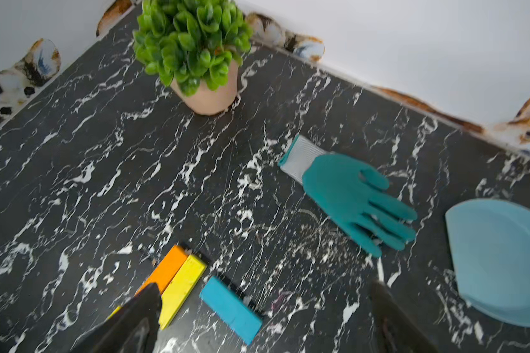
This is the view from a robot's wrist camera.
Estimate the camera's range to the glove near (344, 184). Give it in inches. 13.0 inches
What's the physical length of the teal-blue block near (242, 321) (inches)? 3.6 inches
